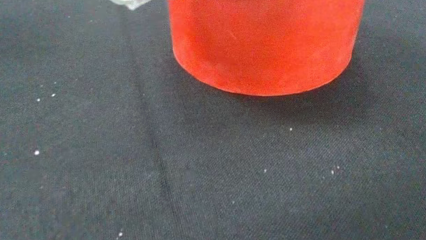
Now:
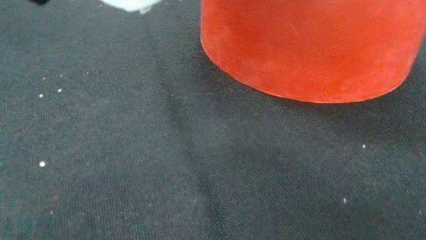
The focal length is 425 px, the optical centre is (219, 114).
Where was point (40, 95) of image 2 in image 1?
[38, 99]
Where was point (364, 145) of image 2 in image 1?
[291, 128]
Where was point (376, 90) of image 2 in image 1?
[311, 83]
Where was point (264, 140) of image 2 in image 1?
[212, 128]
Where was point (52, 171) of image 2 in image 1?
[44, 158]
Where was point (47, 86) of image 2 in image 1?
[43, 92]
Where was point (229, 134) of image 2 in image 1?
[185, 124]
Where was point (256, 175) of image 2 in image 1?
[201, 155]
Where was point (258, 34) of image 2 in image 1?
[207, 42]
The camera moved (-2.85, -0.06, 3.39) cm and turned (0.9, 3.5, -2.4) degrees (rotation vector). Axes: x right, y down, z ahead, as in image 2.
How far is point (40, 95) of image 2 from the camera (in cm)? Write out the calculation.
Same point in image 1: (38, 99)
Lens distortion: small
Corrected for the turn = (38, 99) rotated by (-0.9, -3.5, 2.4) degrees = (7, 97)
Disparity in x = 7 - 40 = -33 px
Pixels from centre = 7 - 219 = -212 px
Depth = (focal length × move right - pixels from centre × move ahead) / disparity = (425 × (-2.85) - (-212) × 3.39) / (-33) = (-1211.25 - (-718.68)) / (-33) = -492.57 / (-33) = 14.9 cm
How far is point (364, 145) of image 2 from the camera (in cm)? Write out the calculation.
Same point in image 1: (291, 128)
Lens distortion: small
Corrected for the turn = (291, 128) rotated by (-0.9, -3.5, 2.4) degrees = (264, 137)
Disparity in x = 264 - 364 = -100 px
Pixels from centre = 264 - 219 = 45 px
Depth = (focal length × move right - pixels from centre × move ahead) / disparity = (425 × (-2.85) - 45 × 3.39) / (-100) = (-1211.25 - 152.55) / (-100) = -1363.8 / (-100) = 13.6 cm
